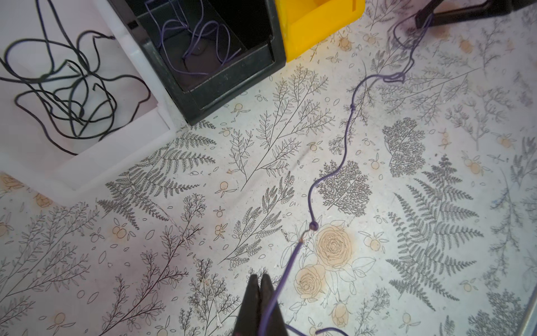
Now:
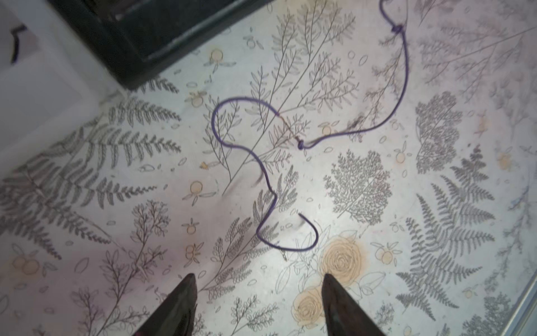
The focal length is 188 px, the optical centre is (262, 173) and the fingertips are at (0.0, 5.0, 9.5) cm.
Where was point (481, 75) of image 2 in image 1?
[435, 105]
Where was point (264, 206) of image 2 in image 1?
[270, 199]
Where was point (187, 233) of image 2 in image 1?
[216, 216]
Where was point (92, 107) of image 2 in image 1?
[172, 134]
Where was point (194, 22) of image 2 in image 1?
[227, 90]
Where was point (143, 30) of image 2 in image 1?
[201, 95]
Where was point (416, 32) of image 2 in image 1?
[374, 81]
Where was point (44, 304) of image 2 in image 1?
[125, 259]
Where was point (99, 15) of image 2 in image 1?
[184, 90]
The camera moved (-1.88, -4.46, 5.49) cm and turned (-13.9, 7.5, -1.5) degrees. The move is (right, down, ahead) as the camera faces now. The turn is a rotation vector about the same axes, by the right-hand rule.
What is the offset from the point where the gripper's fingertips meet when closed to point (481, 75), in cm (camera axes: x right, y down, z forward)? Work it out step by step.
In image 1: (435, 105)
Lens distortion: small
Without the rotation = (435, 105) rotated by (13.9, -7.5, 1.5) degrees = (413, 63)
Parallax in x = 413 - 481 = -68 px
Pixels from centre = 413 - 262 = 151 px
Depth = (focal length × move right - pixels from centre × move ahead) / parallax = (188 × (-1.88) - 151 × 5.49) / (-68) = (-353.44 - 828.99) / (-68) = -1182.43 / (-68) = 17.4 cm
Right of the camera ≈ 20.3 cm
Down from the camera ≈ -8.5 cm
From the fingertips = (right, down, depth) - fingertips = (20.3, -8.5, 17.4) - (0.0, 5.0, 9.5) = (20.3, -13.5, 7.9) cm
Between the fingers? no
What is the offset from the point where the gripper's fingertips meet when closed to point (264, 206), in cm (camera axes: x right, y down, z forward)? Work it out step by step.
In image 1: (270, 199)
Lens distortion: small
Without the rotation = (270, 199) rotated by (13.9, -7.5, 1.5) degrees = (245, 153)
Parallax in y = 153 - 206 = -53 px
Pixels from centre = 153 - 173 = -20 px
Depth = (focal length × move down - pixels from centre × move ahead) / parallax = (188 × (-4.46) - (-20) × 5.49) / (-53) = (-838.48 - (-109.8)) / (-53) = -728.68 / (-53) = 13.7 cm
Right of the camera = (x - centre x) × depth / focal length = (264 - 262) × 13.7 / 188 = 0.1 cm
Down from the camera = (y - centre y) × depth / focal length = (206 - 173) × 13.7 / 188 = 2.4 cm
From the fingertips = (right, down, depth) - fingertips = (0.1, 2.4, 13.7) - (0.0, 5.0, 9.5) = (0.1, -2.6, 4.2) cm
Between the fingers? no
